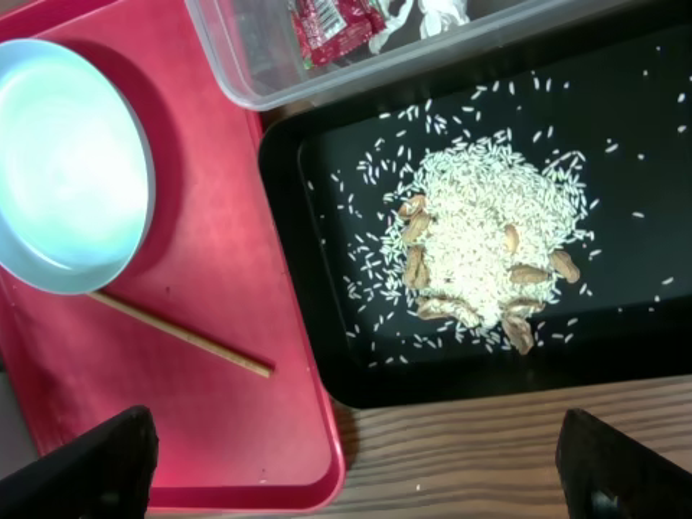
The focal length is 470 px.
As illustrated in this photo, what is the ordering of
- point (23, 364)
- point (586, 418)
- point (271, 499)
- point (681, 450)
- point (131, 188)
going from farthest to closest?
point (23, 364)
point (271, 499)
point (131, 188)
point (681, 450)
point (586, 418)

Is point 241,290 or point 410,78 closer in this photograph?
point 410,78

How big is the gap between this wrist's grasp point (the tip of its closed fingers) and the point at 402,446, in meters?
0.27

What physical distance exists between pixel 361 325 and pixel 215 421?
157 mm

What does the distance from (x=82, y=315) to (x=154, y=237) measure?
106 millimetres

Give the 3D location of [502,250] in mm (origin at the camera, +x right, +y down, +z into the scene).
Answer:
(96, -6, 284)

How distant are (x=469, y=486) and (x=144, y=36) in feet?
1.28

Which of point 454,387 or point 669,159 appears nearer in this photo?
point 669,159

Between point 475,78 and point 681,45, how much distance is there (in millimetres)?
105

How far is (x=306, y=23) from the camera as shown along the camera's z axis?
275 mm

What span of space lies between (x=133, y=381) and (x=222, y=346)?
0.10m

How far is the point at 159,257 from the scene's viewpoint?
361 millimetres

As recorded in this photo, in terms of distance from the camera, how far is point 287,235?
0.973ft

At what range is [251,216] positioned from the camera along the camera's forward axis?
13.07 inches

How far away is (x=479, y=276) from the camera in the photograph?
29.1 centimetres

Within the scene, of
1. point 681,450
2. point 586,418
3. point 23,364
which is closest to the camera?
point 586,418

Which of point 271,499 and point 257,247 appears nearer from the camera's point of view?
point 257,247

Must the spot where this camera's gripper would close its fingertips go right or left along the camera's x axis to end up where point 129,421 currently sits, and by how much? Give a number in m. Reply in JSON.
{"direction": "left", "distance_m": 0.041}

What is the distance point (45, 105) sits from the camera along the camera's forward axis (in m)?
0.35

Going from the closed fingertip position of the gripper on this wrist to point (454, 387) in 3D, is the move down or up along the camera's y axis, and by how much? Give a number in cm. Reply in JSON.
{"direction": "down", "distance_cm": 4.8}

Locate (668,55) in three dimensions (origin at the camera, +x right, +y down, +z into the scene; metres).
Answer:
(0.170, -0.108, 0.240)

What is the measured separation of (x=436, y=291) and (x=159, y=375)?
24.1cm

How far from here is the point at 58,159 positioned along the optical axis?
361mm

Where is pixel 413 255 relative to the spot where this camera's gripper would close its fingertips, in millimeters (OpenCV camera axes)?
(41, -37, 206)

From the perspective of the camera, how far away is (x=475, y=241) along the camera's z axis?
0.29 metres

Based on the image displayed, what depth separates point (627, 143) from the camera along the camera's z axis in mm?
255

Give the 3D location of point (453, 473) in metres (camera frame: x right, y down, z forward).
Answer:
(0.078, 0.155, 0.337)
